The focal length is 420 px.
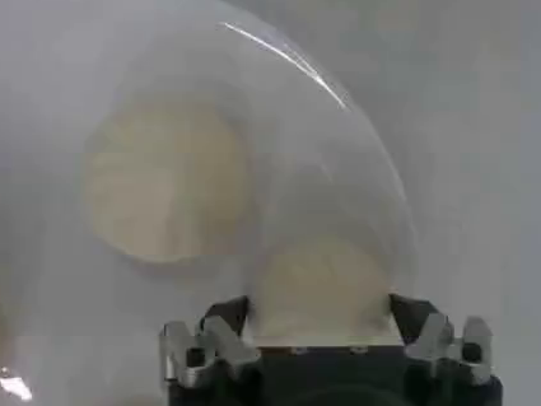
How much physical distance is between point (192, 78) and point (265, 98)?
38 millimetres

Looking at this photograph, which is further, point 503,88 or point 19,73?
point 503,88

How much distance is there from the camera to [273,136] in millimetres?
226

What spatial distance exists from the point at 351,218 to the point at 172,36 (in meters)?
0.13

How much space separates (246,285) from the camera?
0.22m

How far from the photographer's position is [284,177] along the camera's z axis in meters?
0.23

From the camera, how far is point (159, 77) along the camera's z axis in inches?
8.33

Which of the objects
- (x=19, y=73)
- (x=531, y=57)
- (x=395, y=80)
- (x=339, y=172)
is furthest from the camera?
(x=531, y=57)

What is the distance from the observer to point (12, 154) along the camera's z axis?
198 mm

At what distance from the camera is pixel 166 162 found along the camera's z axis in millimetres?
215

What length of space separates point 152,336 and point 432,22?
0.26 m

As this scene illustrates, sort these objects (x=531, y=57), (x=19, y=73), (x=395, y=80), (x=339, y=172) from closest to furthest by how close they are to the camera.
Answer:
(x=19, y=73) → (x=339, y=172) → (x=395, y=80) → (x=531, y=57)

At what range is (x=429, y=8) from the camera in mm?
268

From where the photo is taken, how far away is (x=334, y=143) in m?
0.23

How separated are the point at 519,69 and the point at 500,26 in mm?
33

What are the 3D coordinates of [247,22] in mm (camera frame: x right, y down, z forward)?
(-11, -91, 211)

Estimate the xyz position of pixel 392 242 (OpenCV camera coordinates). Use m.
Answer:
(0.071, 0.023, 0.237)

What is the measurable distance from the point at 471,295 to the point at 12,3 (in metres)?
0.29

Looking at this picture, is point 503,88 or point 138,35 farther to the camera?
point 503,88

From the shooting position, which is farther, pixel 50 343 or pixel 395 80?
pixel 395 80

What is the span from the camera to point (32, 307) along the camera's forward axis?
0.20 meters

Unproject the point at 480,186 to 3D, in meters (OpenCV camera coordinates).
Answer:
(0.141, -0.011, 0.269)

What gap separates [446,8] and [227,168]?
0.612 ft
